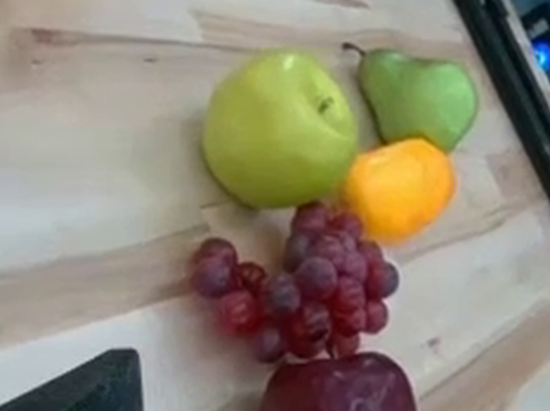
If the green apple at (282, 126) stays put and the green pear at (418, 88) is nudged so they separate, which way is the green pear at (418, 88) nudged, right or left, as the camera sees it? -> right
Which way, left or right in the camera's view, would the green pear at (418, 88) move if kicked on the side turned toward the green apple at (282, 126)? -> right
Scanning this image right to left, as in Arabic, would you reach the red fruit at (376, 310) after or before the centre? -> before
